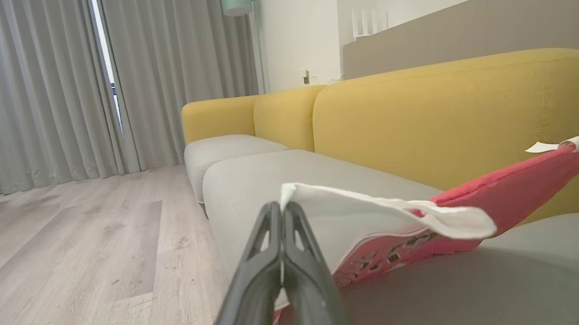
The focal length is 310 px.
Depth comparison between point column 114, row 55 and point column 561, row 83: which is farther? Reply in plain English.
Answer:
When point column 114, row 55 and point column 561, row 83 are compared by camera distance, the farther is point column 114, row 55.
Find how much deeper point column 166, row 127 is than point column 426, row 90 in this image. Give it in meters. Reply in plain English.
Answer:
The distance from the camera to point column 166, row 127 minus the distance to point column 426, row 90 comes out to 2.46 m.
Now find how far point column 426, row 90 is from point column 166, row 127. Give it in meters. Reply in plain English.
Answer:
The distance separating point column 166, row 127 and point column 426, row 90 is roughly 3.02 m.
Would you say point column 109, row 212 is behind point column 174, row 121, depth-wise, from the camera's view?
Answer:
no
